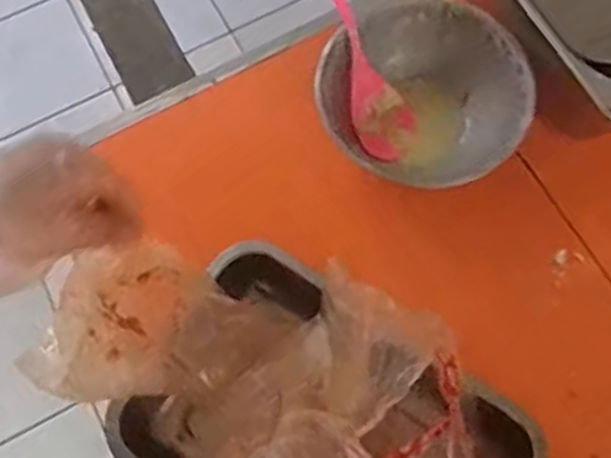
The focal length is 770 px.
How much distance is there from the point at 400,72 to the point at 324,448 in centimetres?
41.7

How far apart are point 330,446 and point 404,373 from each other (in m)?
0.106

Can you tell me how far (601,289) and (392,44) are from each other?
1.015 feet

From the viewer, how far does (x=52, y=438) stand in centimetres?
145.5

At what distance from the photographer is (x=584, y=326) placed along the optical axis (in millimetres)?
734

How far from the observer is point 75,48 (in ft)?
5.869

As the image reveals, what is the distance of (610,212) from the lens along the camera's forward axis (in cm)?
82.8

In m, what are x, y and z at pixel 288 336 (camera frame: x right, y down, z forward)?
(-0.013, 0.083, 0.609)

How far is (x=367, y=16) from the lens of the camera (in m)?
0.751

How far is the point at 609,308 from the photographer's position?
726mm

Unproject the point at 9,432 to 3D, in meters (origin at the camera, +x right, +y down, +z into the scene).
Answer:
(-0.553, 0.377, 1.461)

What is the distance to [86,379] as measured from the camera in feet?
1.811

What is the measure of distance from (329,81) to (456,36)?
137 mm

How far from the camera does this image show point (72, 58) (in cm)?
179.1

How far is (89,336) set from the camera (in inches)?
22.16

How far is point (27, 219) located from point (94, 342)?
0.131 meters

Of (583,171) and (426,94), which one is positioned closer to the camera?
(426,94)

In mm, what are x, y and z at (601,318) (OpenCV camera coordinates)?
(276, 82, 726)

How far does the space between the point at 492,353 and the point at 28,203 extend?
19.46 inches
